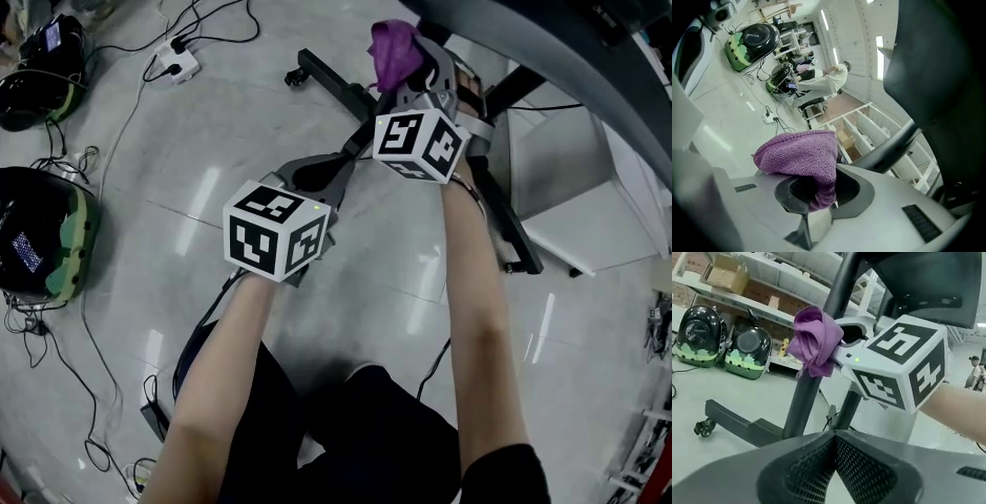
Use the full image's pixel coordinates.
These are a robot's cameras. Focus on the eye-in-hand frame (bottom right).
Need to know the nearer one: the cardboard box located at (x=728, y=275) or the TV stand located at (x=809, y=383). The TV stand
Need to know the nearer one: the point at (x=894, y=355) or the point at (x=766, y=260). The point at (x=894, y=355)
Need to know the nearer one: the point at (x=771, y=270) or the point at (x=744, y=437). The point at (x=744, y=437)
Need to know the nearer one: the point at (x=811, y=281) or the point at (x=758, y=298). The point at (x=811, y=281)
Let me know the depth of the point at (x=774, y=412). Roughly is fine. 67 cm
